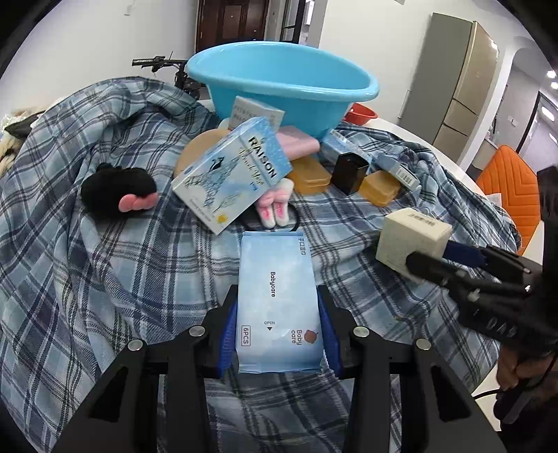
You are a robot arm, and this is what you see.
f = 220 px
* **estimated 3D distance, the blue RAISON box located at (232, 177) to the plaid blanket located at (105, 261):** 0.114 m
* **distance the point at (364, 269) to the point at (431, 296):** 0.070 m
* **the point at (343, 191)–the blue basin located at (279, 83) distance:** 0.143 m
